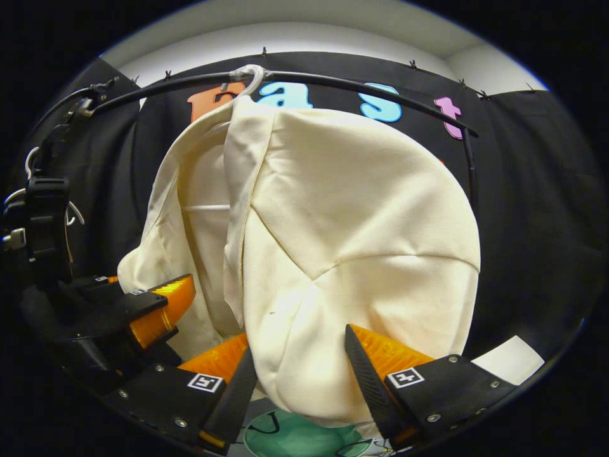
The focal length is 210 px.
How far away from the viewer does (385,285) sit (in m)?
0.14

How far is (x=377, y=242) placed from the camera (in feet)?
0.46

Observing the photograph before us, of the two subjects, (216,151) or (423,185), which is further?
(216,151)

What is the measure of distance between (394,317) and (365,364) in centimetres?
6.2

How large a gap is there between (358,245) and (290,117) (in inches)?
5.03

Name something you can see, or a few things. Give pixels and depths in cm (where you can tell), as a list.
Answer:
- jacket [360,216]: 14.5 cm
- rail [333,82]: 19.9 cm
- green hamper [297,438]

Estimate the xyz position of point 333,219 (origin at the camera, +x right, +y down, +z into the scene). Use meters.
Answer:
(0.022, -0.008, 0.155)

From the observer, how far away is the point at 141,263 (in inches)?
6.47

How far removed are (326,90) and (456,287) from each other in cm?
95.0

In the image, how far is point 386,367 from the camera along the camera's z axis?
6.9cm

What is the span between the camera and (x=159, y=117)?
672mm

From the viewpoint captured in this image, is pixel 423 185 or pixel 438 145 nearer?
pixel 423 185

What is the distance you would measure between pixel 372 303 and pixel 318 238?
0.07 meters

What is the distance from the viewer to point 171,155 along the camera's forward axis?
0.569 feet

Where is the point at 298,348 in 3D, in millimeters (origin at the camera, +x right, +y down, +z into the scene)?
(-4, 93, 115)

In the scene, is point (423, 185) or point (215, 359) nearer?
point (215, 359)

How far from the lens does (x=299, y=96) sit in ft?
2.30

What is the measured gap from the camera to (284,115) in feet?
0.47
